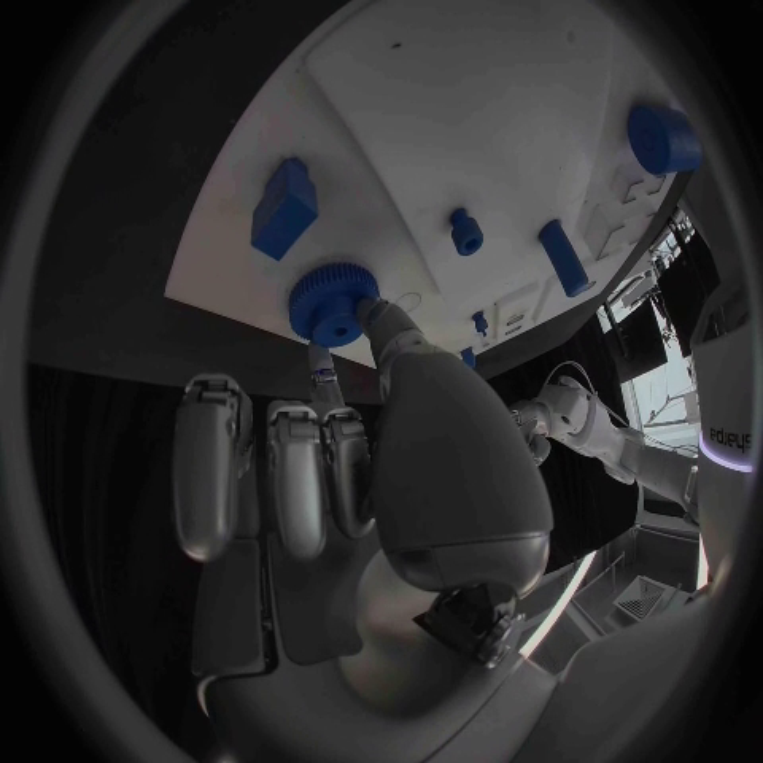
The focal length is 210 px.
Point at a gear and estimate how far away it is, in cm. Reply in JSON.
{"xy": [333, 302], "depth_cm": 11.3}
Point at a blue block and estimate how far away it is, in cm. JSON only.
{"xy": [285, 209], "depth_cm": 5.1}
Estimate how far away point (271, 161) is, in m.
0.055
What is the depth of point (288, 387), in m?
0.262
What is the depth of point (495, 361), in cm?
46.8
